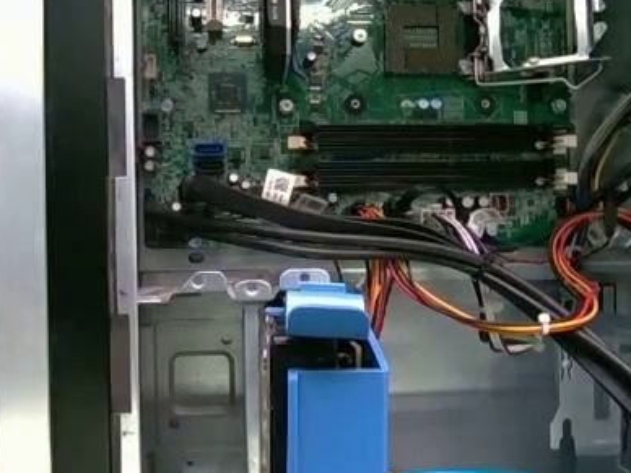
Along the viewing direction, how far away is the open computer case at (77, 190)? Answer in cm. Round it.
Relative to the camera, the open computer case at (77, 190) sits at a depth of 20 cm.
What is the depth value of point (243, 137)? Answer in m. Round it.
Point (243, 137) appears at a camera distance of 0.36 m.
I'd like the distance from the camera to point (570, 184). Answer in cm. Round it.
Measured from the camera, point (570, 184) is 37 cm away.
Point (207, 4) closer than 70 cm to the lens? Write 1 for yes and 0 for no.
1
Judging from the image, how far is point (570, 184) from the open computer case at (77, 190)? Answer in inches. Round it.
The estimated distance from the open computer case at (77, 190) to point (570, 184) is 11 in.
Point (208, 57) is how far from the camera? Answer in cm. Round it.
Along the camera's viewing axis, point (208, 57) is 36 cm out.
